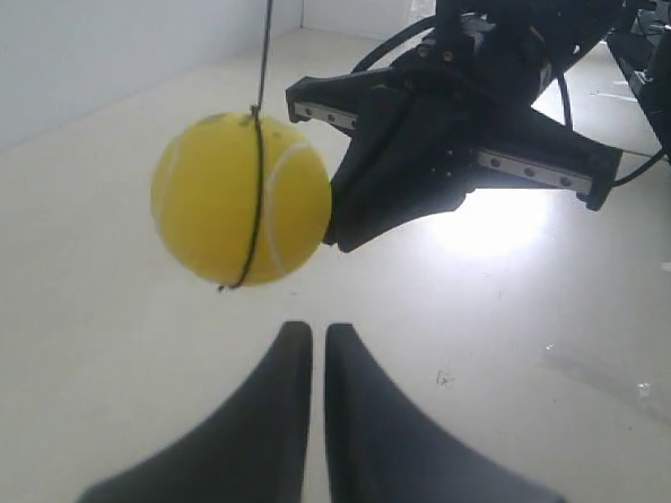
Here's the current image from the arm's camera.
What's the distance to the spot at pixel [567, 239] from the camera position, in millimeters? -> about 544 millimeters
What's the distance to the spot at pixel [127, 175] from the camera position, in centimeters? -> about 57 centimeters
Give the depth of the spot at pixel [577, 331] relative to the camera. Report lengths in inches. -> about 17 inches
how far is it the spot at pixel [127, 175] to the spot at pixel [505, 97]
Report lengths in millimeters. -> about 435 millimeters
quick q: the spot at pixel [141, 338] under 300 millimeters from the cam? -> no
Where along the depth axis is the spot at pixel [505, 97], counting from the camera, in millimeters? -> about 244 millimeters
